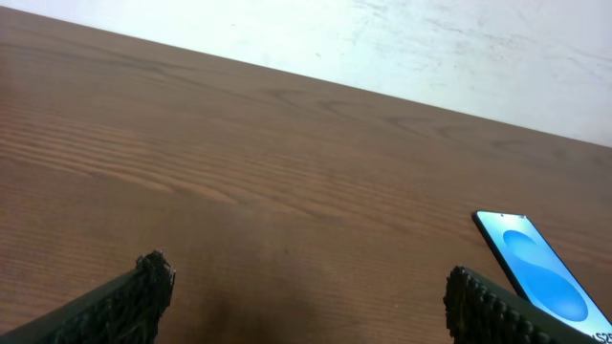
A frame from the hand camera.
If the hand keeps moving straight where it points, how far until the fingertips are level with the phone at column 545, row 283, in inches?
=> 5.9 inches.
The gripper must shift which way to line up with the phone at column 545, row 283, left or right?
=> Right.
